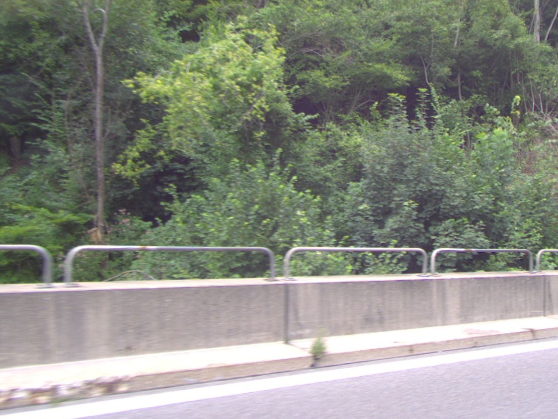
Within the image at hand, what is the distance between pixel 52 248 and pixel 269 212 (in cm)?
687

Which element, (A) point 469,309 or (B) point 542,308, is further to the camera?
(B) point 542,308

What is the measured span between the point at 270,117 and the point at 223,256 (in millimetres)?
5146

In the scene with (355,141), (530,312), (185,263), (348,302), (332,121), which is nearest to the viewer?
(348,302)

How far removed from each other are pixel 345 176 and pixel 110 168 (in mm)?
7784

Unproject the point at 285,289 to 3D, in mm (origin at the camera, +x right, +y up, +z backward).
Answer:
(89, -945, -6032)

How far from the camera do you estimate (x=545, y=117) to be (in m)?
15.4

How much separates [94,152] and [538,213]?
13.0 meters

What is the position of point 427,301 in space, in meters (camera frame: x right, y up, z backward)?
(2.20, -1.31, -7.12)

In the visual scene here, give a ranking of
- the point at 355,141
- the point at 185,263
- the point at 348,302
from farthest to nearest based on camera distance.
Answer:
the point at 355,141
the point at 185,263
the point at 348,302

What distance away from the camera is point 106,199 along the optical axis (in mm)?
15838

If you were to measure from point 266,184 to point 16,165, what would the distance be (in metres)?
14.6

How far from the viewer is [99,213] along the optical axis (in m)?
14.6

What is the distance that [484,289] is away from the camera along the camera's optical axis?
762 cm

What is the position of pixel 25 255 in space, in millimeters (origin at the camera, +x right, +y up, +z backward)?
(-7504, -1339, -15304)

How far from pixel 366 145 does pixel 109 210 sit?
8645 millimetres

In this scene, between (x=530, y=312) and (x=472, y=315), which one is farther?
(x=530, y=312)

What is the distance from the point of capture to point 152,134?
17126 millimetres

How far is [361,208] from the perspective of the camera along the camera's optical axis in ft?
43.3

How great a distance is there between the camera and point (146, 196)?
17.2 m

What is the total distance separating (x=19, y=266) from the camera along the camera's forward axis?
14212 mm

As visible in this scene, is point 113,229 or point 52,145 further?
point 52,145

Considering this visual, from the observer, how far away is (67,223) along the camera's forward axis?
1549 centimetres
